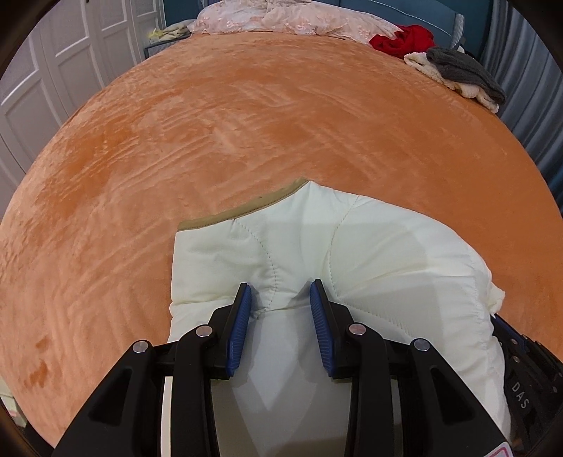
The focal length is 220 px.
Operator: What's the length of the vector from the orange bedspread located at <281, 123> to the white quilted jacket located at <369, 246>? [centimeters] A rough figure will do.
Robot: Around 20cm.
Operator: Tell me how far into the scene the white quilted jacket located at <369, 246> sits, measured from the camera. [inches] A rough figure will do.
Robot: Roughly 5in.
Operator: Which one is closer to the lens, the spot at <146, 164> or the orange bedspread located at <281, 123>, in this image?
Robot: the spot at <146, 164>
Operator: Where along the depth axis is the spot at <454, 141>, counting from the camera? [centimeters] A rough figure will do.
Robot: 28cm or so.
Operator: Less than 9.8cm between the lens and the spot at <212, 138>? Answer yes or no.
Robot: no
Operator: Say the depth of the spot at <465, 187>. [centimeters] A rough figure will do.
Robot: It's about 22cm away.
